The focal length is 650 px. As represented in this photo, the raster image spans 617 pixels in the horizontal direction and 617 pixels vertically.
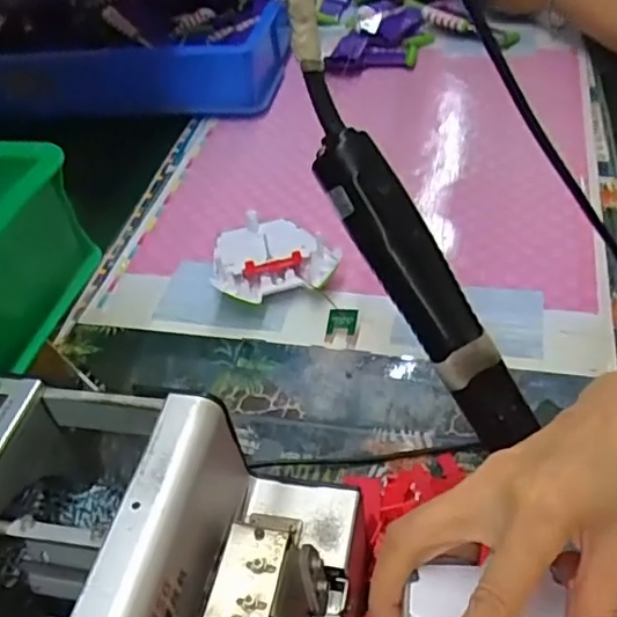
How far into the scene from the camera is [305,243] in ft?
1.748

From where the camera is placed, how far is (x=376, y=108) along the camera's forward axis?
695mm

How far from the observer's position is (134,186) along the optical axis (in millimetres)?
850

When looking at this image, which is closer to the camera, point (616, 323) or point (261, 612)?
point (261, 612)

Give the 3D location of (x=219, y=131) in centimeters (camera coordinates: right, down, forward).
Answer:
(-9.4, -18.8, 70.2)

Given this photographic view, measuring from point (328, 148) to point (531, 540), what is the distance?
0.221 metres

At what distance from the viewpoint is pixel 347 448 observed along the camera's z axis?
0.415 metres

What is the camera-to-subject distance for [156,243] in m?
0.581

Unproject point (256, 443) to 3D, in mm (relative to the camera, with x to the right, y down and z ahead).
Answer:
(-34, 89, 426)

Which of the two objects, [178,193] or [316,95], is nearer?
[316,95]

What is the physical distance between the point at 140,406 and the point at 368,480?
0.155m

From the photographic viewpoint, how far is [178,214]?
24.06 inches

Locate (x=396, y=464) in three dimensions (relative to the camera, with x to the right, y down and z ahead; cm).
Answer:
(5.6, 9.8, 40.4)

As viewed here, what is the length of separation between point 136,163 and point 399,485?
588mm

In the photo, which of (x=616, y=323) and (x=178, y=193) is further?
(x=178, y=193)

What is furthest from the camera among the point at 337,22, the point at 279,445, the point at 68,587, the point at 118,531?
the point at 337,22

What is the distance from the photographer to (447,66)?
0.738 metres

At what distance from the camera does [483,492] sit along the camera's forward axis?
233 mm

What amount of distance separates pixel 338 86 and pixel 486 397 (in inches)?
18.79

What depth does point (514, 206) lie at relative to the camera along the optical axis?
1.859ft

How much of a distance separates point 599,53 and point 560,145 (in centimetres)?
11.2

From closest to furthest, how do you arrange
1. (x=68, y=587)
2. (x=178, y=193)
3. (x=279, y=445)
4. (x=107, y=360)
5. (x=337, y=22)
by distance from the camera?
(x=68, y=587) < (x=279, y=445) < (x=107, y=360) < (x=178, y=193) < (x=337, y=22)

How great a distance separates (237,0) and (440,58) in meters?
0.297
